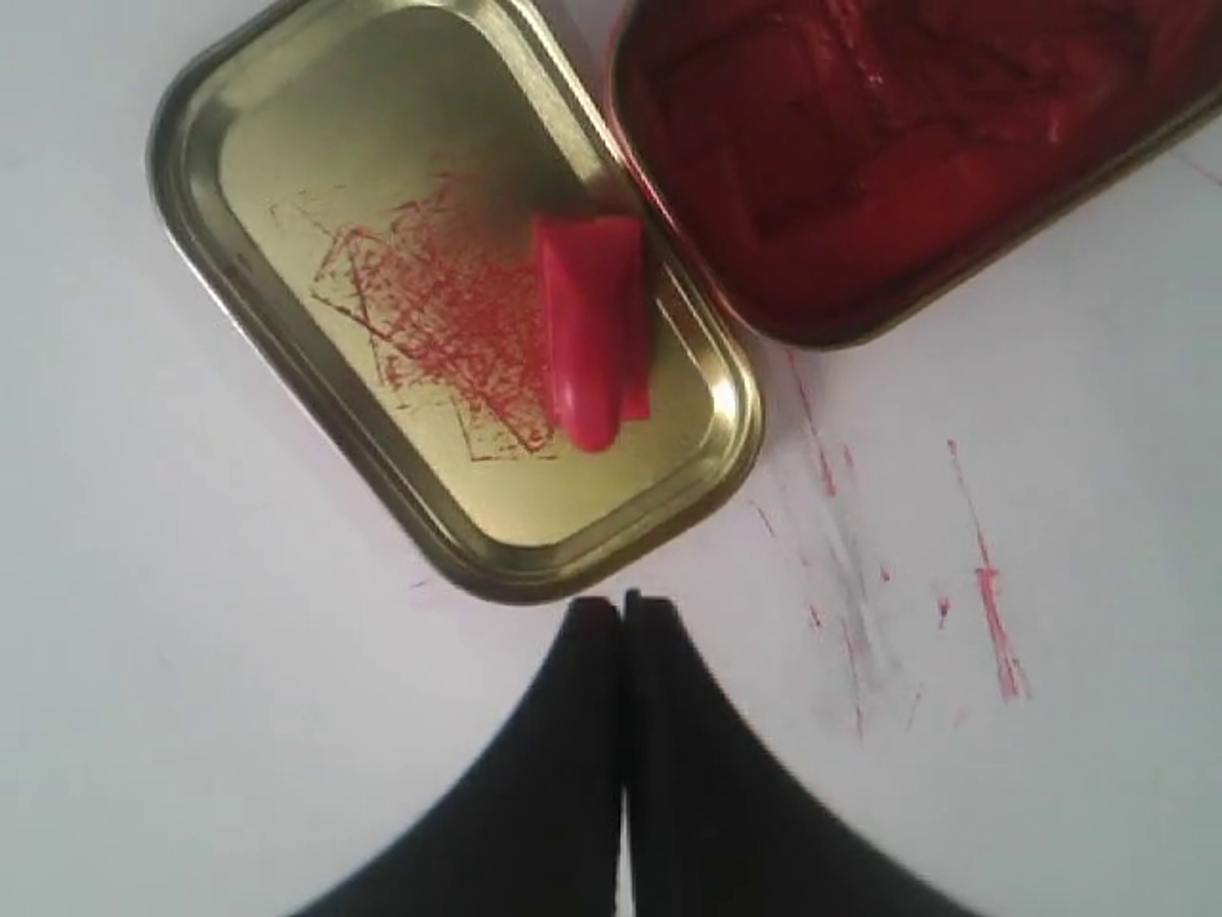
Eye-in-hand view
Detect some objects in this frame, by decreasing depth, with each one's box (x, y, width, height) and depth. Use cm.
1. gold metal tray: [603, 0, 619, 352]; 20.2 cm
2. gold metal tray: [151, 0, 611, 602]; 19.8 cm
3. red plastic object: [609, 0, 613, 346]; 19.6 cm
4. red plastic object: [535, 216, 116, 237]; 17.6 cm

